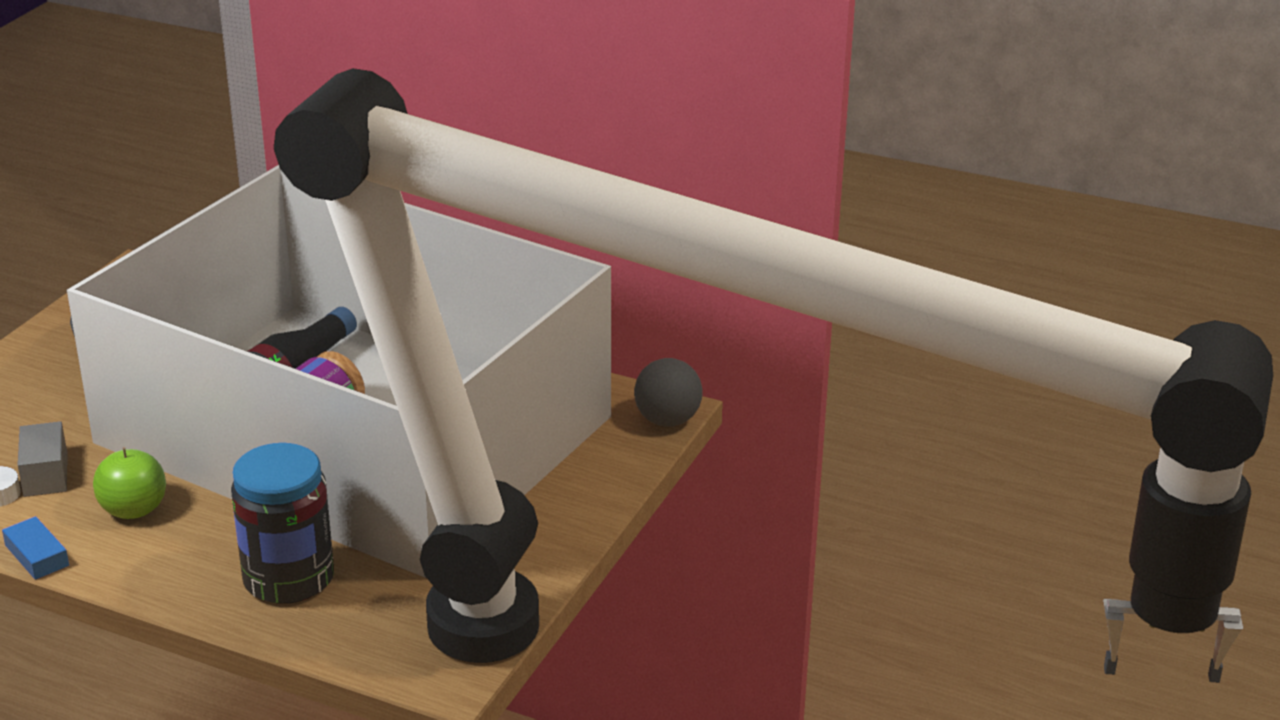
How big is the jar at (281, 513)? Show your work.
True size ≈ 13.7 cm
Edges: (273, 443), (292, 602)
Size in pixels = √((292 − 273)² + (602 − 443)²) = 160 px
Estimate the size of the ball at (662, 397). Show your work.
True size ≈ 6.5 cm
Edges: (644, 416), (692, 368)
Size in pixels = √((692 − 644)² + (416 − 368)²) = 68 px
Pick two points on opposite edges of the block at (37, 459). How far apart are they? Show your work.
True size ≈ 4.3 cm
Edges: (18, 462), (66, 456)
Size in pixels = √((66 − 18)² + (462 − 456)²) = 48 px
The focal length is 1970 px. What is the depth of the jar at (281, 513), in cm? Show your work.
Distance = focal length × true size ÷ size in pixels = 1970 × 13.7 ÷ 160 = 168.7 cm
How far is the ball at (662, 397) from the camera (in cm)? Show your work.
Distance = focal length × true size ÷ size in pixels = 1970 × 6.5 ÷ 68 = 188.3 cm
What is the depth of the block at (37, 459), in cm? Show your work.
Distance = focal length × true size ÷ size in pixels = 1970 × 4.3 ÷ 48 = 176.5 cm
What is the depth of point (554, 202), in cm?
139.0
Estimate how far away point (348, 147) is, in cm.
140.9
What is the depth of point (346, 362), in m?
1.90
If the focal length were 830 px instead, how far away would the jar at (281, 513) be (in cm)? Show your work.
Distance = focal length × true size ÷ size in pixels = 830 × 13.7 ÷ 160 = 71.1 cm
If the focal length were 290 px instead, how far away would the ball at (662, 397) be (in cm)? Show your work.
Distance = focal length × true size ÷ size in pixels = 290 × 6.5 ÷ 68 = 27.7 cm
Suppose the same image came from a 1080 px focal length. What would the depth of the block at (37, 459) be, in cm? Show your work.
Distance = focal length × true size ÷ size in pixels = 1080 × 4.3 ÷ 48 = 96.8 cm
